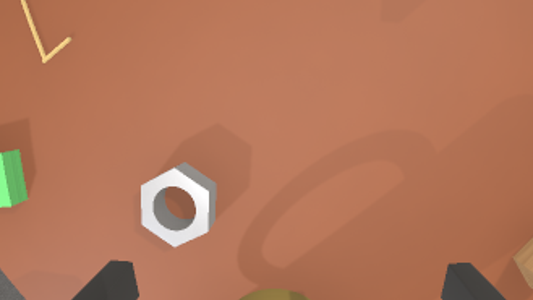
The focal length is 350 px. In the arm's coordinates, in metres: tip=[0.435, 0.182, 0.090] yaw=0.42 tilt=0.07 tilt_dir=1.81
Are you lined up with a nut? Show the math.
Nut: at (164, 218)
Where the gripper would land: (288, 206)
Offset right in the image ≈ -0.071 m
Offset up in the image ≈ -0.004 m
Image right, in the arm's axes = (cos(yaw), sin(yaw)) = (cos(0.42), sin(0.42)) = (0.913, 0.408)
Image up, in the arm's axes = (-sin(yaw), cos(yaw)) = (-0.408, 0.913)
Move = offset right × image right + offset up × image up = -0.071 × (0.913, 0.408) + (-0.004) × (-0.408, 0.913) = (-0.063, -0.033) m
Goal = tip + move = (0.435, 0.182) + (-0.063, -0.033) = (0.372, 0.149) m
Length of the move = √((-0.063)² + (-0.033)²) = 0.071 m
Lined up (within 0.02 m)? 0.071 ≥ 0.02, so no
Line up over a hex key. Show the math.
Hex key: at (34, 31)
Where the gripper would land: (288, 206)
Offset right in the image ≈ -0.167 m
Offset up in the image ≈ 0.115 m
Image right, in the arm's axes = (cos(yaw), sin(yaw)) = (cos(0.42), sin(0.42)) = (0.913, 0.408)
Image up, in the arm's axes = (-sin(yaw), cos(yaw)) = (-0.408, 0.913)
Move = offset right × image right + offset up × image up = -0.167 × (0.913, 0.408) + 0.115 × (-0.408, 0.913) = (-0.199, 0.037) m
Goal = tip + move = (0.435, 0.182) + (-0.199, 0.037) = (0.236, 0.219) m
Length of the move = √((-0.199)² + 0.037²) = 0.202 m
Lined up already (within 0.02 m)? 0.202 ≥ 0.02, so no
